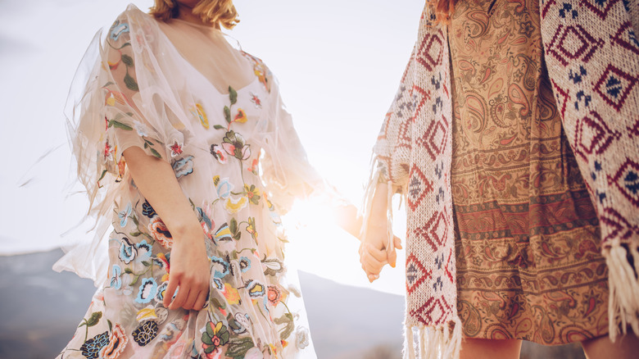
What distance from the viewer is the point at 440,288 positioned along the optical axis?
2.76 feet

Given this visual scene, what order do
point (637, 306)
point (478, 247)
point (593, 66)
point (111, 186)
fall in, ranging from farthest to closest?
point (111, 186) > point (478, 247) > point (593, 66) > point (637, 306)

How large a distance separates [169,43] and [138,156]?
14.8 inches

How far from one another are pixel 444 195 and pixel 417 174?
0.10m

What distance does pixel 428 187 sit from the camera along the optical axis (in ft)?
3.01

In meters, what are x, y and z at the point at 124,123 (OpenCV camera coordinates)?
(-0.46, -0.13, 0.84)

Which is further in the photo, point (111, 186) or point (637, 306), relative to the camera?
point (111, 186)

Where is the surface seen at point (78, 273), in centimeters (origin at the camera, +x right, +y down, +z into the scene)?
(-65, 25, 97)

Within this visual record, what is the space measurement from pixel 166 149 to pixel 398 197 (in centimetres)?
67

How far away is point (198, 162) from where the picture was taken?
3.06 feet

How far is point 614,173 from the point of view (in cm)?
60

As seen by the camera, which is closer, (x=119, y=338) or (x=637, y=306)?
(x=637, y=306)

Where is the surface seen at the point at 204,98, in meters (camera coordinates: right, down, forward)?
(-0.33, -0.23, 1.02)

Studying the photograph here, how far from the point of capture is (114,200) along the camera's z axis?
0.93 metres

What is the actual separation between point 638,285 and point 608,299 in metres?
0.09

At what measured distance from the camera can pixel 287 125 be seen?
1.36m

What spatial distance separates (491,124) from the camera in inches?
31.4

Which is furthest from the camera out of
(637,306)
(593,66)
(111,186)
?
(111,186)

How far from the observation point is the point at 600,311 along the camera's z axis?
60 centimetres

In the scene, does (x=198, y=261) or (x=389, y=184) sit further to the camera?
(x=389, y=184)

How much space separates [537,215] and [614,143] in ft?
0.57

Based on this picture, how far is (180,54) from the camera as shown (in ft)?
3.45

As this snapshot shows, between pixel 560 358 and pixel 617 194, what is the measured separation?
1958 mm
